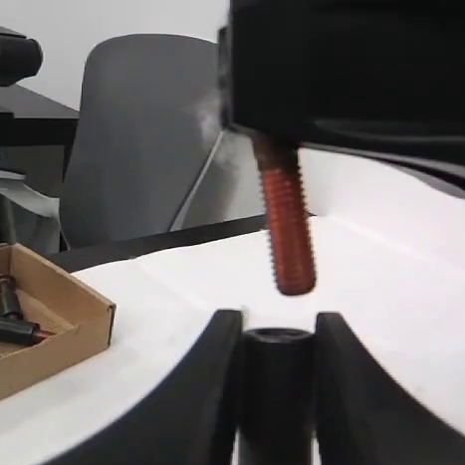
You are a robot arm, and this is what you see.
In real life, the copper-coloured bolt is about 2.8cm long.
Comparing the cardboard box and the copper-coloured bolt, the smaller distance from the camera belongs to the copper-coloured bolt.
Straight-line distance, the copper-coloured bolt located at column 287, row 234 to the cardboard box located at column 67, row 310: 40.6cm.
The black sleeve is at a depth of 10.0cm.
